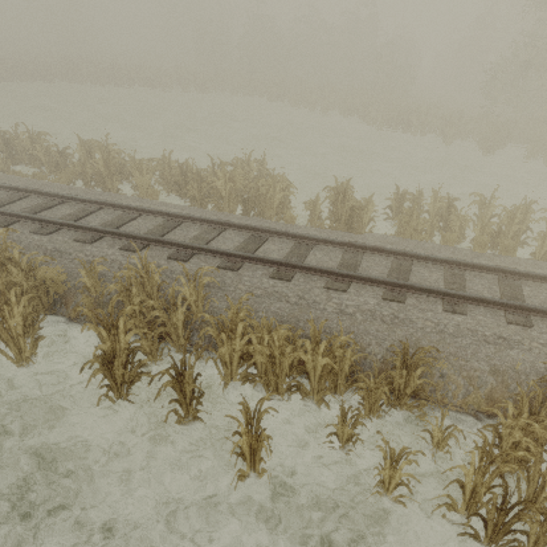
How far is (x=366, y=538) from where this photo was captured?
528 centimetres

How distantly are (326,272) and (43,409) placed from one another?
5.75m

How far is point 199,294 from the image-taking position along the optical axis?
27.2ft

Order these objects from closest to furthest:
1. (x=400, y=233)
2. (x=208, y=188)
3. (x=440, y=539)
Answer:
(x=440, y=539), (x=400, y=233), (x=208, y=188)

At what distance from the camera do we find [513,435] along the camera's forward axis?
5.17 metres

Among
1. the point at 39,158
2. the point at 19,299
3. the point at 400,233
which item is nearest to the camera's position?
the point at 19,299

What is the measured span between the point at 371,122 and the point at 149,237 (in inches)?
979

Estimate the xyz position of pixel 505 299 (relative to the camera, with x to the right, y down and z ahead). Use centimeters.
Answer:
(467, 53, 796)

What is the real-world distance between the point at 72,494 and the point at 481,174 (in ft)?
68.8

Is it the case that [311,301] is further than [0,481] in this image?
Yes

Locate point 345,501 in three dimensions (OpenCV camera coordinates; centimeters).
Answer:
(104, 326, 576)

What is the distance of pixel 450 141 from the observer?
78.9 feet

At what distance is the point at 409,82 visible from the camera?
34.7m

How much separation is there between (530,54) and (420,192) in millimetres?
14527

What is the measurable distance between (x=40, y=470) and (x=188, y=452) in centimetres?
206

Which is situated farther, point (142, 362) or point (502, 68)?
point (502, 68)

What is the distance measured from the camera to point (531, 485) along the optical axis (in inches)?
195

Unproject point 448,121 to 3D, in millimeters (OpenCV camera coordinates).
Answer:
(10468, -8990, 24661)

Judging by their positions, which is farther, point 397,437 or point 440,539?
point 397,437

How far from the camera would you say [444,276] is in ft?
30.1
